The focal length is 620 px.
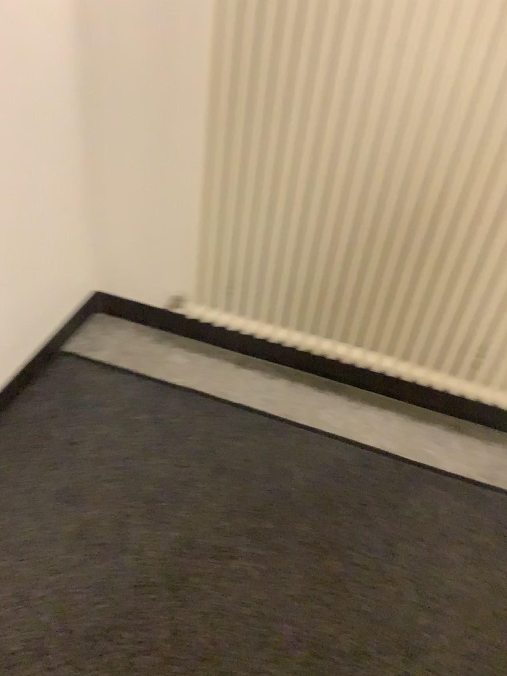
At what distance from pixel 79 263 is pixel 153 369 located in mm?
408

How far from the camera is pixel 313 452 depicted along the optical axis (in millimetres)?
1819

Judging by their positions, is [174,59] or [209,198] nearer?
[174,59]

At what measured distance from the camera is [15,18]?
1.31 m

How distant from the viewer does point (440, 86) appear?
1384 millimetres

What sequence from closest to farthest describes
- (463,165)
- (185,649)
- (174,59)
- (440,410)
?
(185,649) → (463,165) → (174,59) → (440,410)

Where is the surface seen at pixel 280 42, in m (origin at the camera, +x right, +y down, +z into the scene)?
(0.06, -0.70, 1.45)

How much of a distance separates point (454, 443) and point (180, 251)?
3.40 ft

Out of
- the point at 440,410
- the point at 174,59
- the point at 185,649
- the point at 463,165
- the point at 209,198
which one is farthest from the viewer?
the point at 440,410

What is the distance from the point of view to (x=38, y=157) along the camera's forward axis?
1541mm

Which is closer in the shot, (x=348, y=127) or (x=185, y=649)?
(x=185, y=649)

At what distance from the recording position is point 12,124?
1399 mm

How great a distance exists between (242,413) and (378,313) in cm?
51

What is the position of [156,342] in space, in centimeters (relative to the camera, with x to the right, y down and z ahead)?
(-33, 2, 212)

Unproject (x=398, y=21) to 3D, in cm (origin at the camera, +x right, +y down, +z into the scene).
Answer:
(33, -71, 137)

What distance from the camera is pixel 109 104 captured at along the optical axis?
5.78 ft

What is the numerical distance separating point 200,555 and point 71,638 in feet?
1.10

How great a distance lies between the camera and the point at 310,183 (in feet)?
5.42

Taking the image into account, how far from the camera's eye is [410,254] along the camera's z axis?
5.58 feet

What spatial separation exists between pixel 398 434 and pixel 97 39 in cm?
142

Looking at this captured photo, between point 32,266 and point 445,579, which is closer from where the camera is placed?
point 445,579

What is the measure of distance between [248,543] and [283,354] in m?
0.72

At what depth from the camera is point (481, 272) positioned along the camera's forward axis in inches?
64.1
